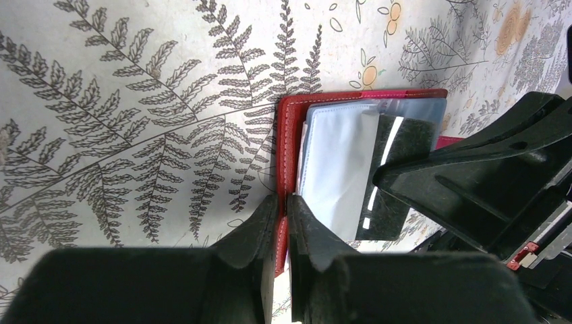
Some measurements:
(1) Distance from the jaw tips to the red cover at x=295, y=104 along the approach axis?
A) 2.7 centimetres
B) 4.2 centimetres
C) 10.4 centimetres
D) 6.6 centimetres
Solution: A
